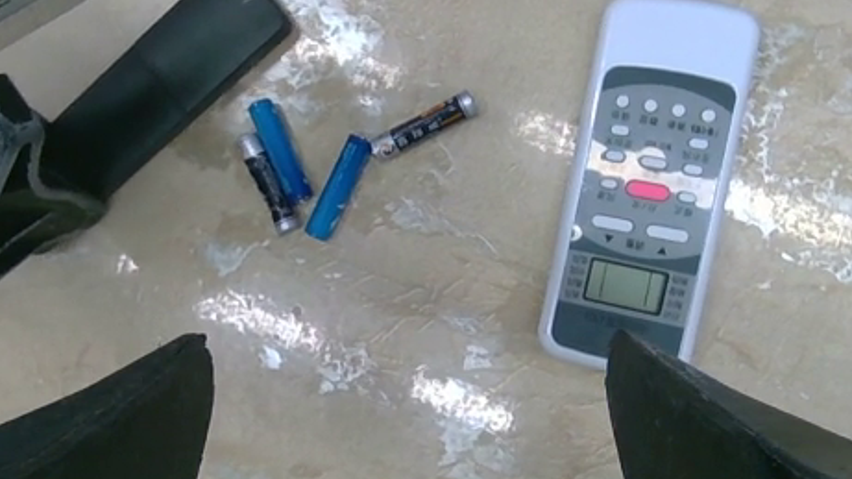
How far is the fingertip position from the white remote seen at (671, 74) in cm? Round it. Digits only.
16
